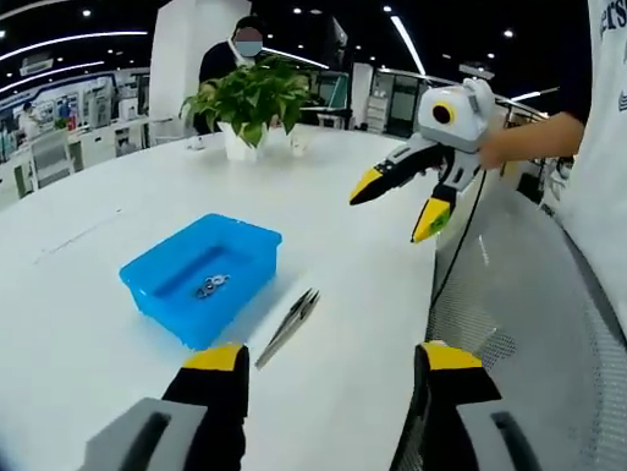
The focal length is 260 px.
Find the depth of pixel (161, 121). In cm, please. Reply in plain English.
Pixel (161, 121) has a depth from the camera of 244.5 cm.
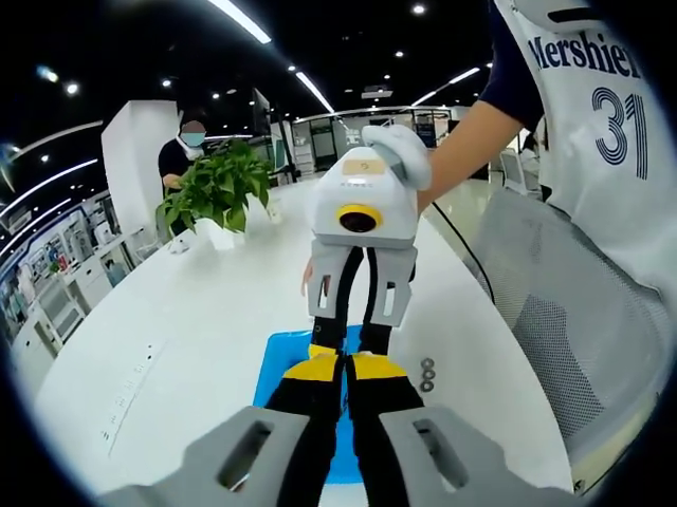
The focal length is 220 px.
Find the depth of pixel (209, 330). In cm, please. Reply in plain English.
Pixel (209, 330) has a depth from the camera of 33.0 cm.
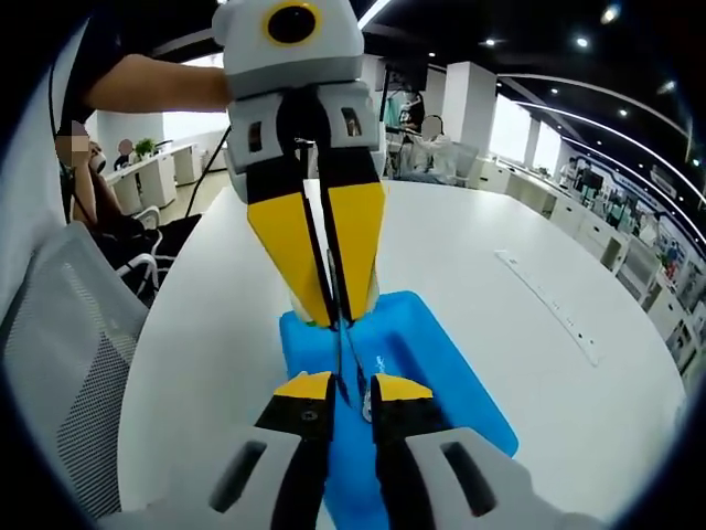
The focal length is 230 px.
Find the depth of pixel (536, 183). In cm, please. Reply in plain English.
Pixel (536, 183) has a depth from the camera of 213.6 cm.
